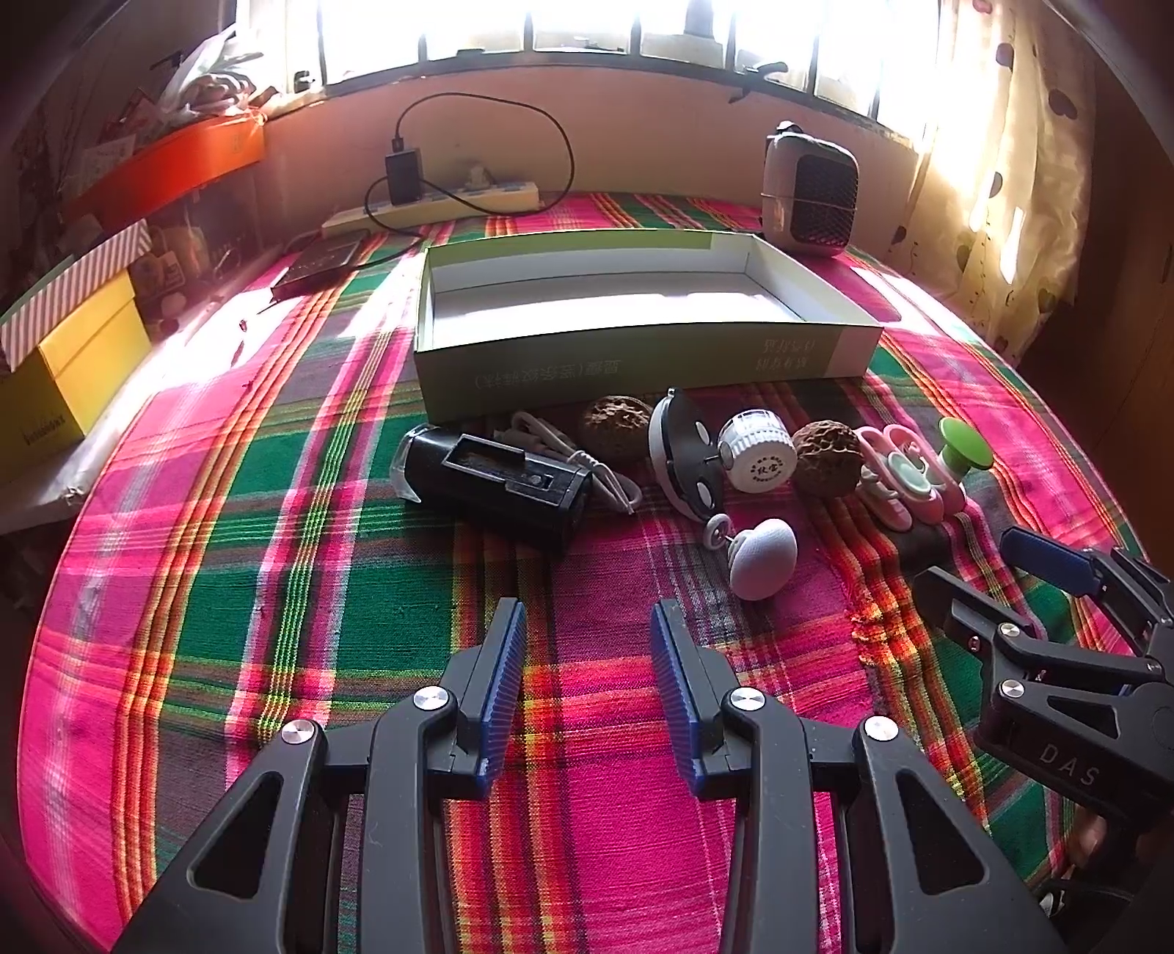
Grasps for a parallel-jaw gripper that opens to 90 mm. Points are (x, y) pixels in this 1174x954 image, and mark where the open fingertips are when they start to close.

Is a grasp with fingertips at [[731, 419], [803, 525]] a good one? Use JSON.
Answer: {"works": true}

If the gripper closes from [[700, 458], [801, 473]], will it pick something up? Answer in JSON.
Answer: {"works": false, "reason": "too_narrow"}

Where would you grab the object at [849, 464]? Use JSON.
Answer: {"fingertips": [[704, 406], [768, 525]]}

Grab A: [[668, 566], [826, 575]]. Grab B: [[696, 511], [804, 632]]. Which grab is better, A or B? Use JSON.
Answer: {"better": "A", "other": "blocked"}

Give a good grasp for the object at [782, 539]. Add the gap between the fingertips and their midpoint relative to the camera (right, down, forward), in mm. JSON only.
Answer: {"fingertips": [[690, 572], [809, 575]], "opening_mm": 41, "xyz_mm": [52, 24, 135]}

